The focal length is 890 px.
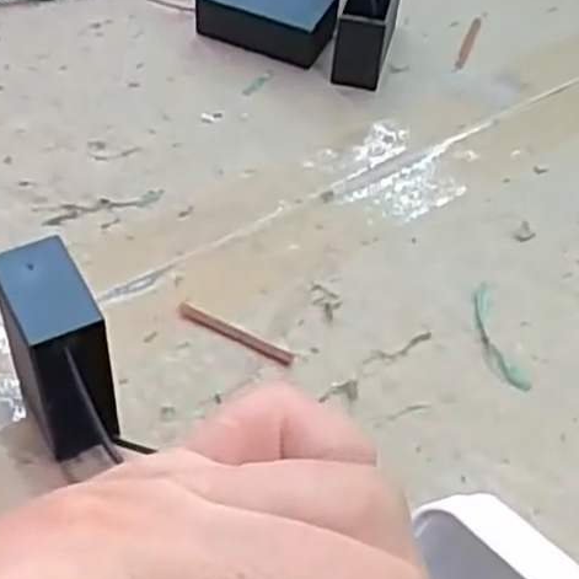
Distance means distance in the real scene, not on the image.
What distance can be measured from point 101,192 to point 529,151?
150 mm

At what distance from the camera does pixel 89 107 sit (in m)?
0.310

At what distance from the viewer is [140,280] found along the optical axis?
26.3 cm

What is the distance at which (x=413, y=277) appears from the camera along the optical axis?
0.271 m

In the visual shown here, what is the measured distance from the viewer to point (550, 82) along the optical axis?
0.347 m

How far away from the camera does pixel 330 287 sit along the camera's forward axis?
26.7cm

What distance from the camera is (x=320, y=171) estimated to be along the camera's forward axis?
0.295m

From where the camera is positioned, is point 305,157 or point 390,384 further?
point 305,157

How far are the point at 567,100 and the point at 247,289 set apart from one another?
159 mm

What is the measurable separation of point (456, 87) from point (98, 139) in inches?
5.29

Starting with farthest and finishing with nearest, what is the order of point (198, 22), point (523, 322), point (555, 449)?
point (198, 22) → point (523, 322) → point (555, 449)

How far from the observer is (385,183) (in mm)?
294

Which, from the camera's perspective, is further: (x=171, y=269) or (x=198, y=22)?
(x=198, y=22)

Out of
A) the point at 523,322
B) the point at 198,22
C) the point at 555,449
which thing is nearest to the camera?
the point at 555,449

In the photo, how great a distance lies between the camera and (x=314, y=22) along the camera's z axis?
0.325 meters

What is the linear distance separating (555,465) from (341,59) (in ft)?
0.546

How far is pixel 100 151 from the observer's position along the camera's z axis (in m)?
0.298

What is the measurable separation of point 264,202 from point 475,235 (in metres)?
0.068

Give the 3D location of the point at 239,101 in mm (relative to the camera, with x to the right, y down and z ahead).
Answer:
(-18, -68, 323)

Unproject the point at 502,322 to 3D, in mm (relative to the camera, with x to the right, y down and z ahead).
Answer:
(63, 10, 264)

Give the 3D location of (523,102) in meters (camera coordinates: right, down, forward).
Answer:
(0.088, -0.070, 0.337)

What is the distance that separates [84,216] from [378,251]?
92 mm

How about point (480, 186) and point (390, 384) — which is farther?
point (480, 186)
